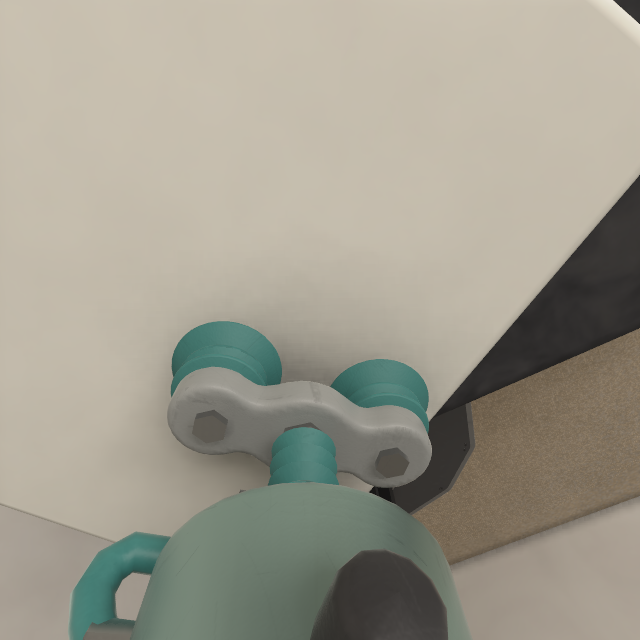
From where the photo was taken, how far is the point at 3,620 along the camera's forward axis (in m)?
0.65

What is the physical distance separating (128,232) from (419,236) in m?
0.08

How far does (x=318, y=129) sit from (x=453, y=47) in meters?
0.03

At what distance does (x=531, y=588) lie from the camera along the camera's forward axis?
4.643 feet

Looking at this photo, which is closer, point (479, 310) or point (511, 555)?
point (479, 310)

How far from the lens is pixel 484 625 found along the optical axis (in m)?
1.40

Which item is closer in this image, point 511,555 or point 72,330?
point 72,330

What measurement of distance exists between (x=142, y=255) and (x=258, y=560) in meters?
0.09

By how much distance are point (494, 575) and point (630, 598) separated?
1.291ft

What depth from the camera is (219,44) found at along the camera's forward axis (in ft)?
0.31

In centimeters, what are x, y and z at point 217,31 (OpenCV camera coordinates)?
(-2.2, -6.2, 9.3)

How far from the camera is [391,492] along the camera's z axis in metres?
1.02

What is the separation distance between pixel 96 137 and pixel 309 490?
3.67 inches

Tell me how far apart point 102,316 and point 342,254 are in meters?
0.07

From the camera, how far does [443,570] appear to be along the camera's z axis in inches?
2.52

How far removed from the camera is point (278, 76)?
97mm

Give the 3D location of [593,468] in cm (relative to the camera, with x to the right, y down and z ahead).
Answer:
(90.7, 49.3, 142.0)

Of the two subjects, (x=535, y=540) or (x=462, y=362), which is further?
(x=535, y=540)

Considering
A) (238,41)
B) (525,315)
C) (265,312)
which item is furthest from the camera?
(525,315)

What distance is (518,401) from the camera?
1.29 m

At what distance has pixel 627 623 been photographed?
122.6 cm

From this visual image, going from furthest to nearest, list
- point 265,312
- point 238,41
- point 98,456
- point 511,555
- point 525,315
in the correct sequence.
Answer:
1. point 511,555
2. point 525,315
3. point 98,456
4. point 265,312
5. point 238,41

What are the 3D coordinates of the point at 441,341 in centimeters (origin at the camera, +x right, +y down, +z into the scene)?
(3.6, 0.6, 12.7)
